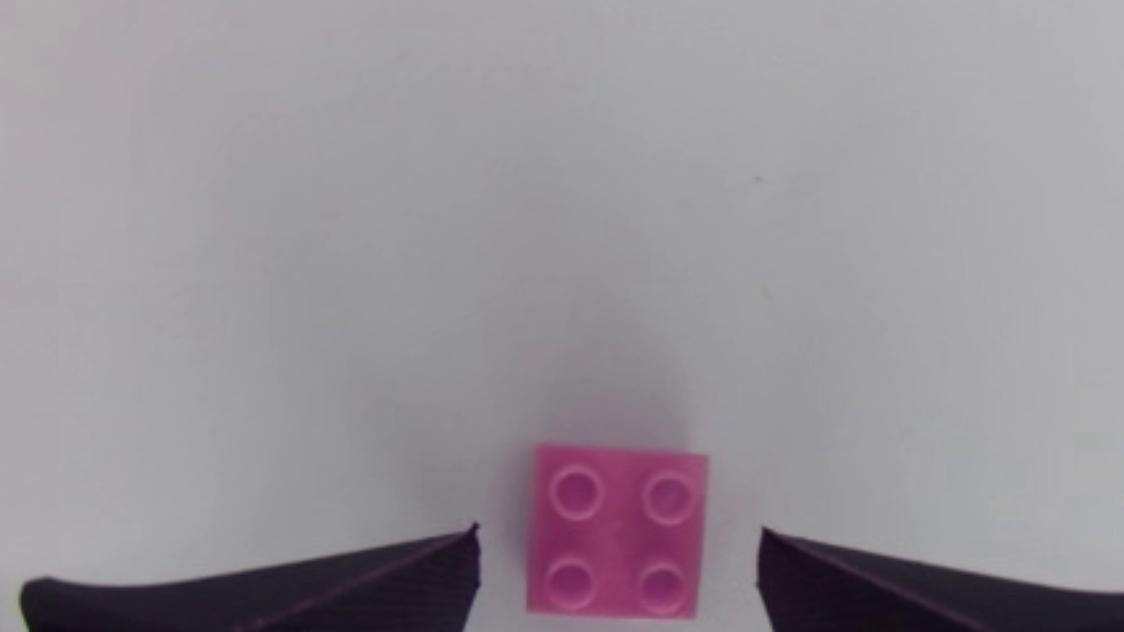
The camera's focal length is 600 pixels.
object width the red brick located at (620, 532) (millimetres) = 30
